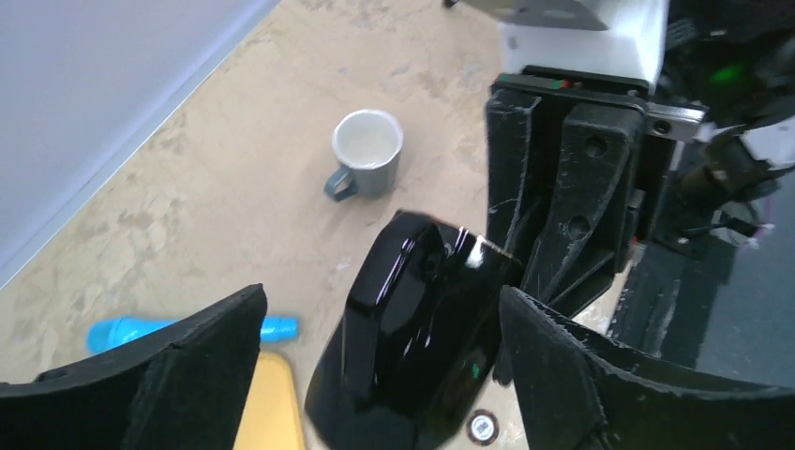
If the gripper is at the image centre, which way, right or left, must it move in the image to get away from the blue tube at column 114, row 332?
right

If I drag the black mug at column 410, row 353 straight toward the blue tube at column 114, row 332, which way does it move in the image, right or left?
left

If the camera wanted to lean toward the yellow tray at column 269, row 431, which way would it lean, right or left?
left

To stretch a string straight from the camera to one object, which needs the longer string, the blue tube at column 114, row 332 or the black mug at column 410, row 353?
the blue tube

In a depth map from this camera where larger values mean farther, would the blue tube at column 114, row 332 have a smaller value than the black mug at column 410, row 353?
no

